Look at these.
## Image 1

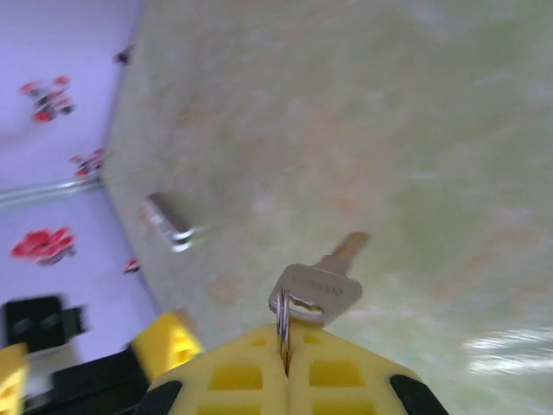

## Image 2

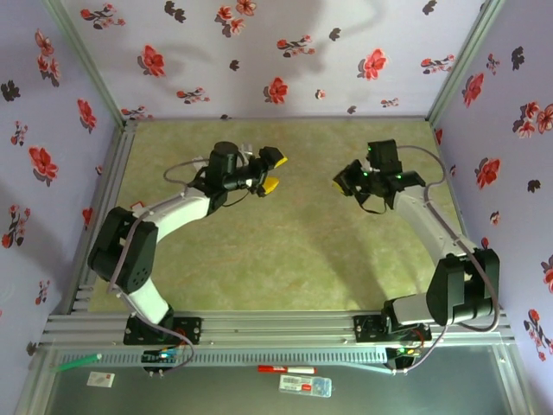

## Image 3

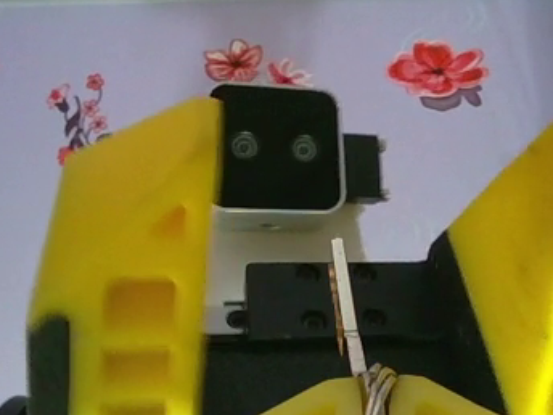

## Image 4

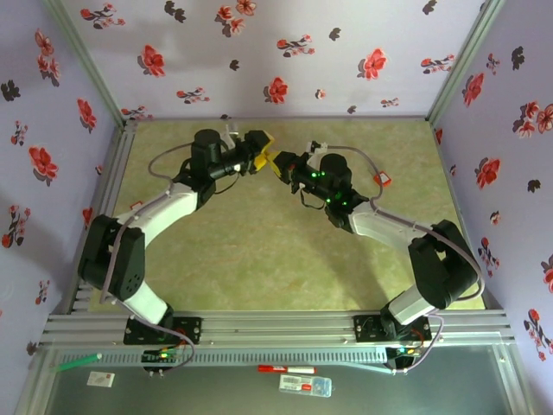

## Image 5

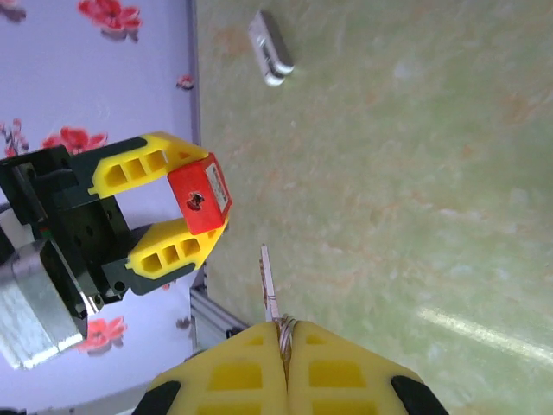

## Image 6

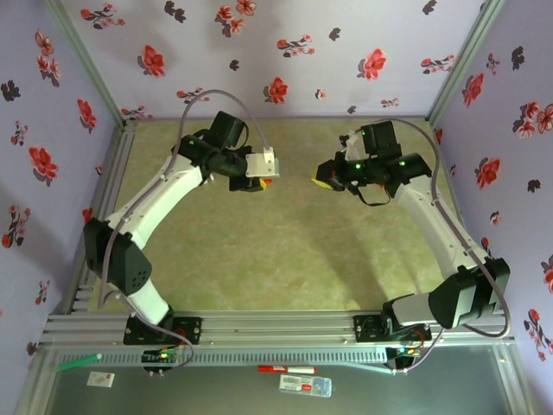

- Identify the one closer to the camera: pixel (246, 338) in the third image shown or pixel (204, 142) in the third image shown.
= pixel (204, 142) in the third image shown
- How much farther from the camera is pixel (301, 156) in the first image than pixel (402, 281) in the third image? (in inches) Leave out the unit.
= 5.3
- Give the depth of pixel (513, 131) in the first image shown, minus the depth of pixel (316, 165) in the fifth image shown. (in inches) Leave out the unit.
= -10.3
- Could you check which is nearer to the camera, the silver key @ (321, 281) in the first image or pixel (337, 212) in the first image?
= silver key @ (321, 281) in the first image
